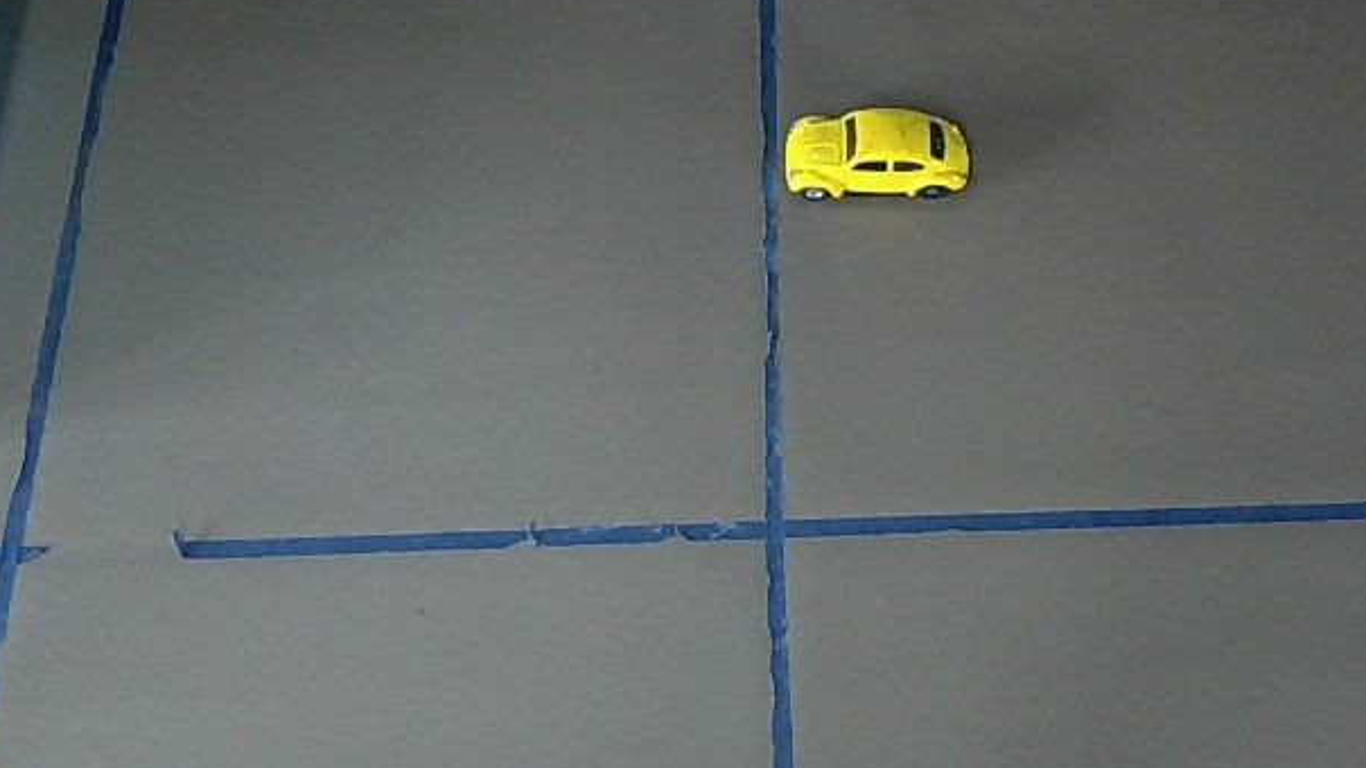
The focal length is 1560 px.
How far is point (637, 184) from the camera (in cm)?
91.7
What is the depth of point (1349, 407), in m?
0.88
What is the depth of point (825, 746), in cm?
78.6
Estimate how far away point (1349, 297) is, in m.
0.91
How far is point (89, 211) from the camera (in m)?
0.89
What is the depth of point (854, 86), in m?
0.95
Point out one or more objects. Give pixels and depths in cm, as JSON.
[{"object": "yellow beetle toy car", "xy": [852, 152], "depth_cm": 89.6}]
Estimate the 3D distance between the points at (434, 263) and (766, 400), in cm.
20.7
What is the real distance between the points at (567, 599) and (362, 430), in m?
0.15
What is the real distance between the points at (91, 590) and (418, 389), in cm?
19.2
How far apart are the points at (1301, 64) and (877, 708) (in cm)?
47.7
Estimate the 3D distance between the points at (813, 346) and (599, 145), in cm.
18.0
